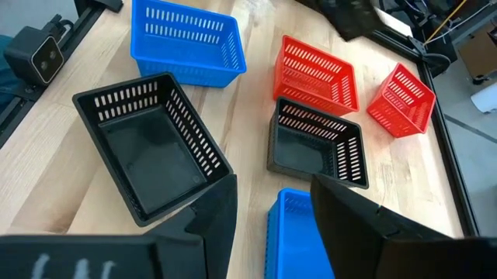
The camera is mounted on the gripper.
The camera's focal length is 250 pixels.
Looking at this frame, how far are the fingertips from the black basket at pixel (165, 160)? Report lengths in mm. Roughly 238 mm
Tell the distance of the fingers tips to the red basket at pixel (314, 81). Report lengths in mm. Roughly 426 mm
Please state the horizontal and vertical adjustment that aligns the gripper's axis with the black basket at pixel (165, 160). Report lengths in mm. Left by 119 mm, down by 77 mm
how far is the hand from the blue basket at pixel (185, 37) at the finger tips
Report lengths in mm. Roughly 369 mm
